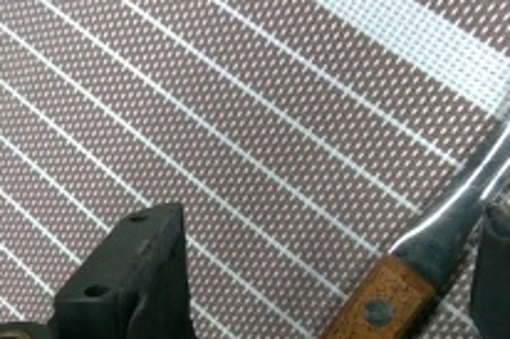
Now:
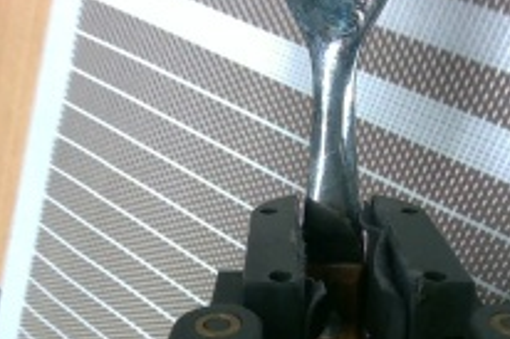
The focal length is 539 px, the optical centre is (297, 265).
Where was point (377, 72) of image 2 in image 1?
[431, 7]
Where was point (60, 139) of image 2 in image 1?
out of view
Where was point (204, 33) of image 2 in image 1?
out of view
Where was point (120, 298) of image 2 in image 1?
[17, 235]
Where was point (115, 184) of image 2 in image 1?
[45, 86]
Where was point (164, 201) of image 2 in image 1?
[111, 119]
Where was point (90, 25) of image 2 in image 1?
out of view
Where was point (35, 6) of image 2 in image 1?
out of view
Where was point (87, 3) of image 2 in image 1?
out of view
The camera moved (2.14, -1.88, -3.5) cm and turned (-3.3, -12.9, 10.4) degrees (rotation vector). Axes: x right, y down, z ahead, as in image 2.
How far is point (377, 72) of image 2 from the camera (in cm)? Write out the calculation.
Same point in image 1: (431, 7)
Lens distortion: small
With the camera's turn undone = (431, 7) rotated by (3.3, 12.9, -10.4) degrees = (517, -89)
Disparity in y = -89 - 72 = -161 px
Pixels from centre = -89 - 265 = -354 px
Depth = (focal length * move down - pixels from centre * move ahead) / disparity = (539 * (-1.88) - (-354) * (-3.5)) / (-161) = (-1013.32 - 1239) / (-161) = -2252.32 / (-161) = 14.0 cm
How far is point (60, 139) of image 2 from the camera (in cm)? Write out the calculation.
Same point in image 1: out of view, so can't triangulate
Estimated depth ≈ 20.4 cm
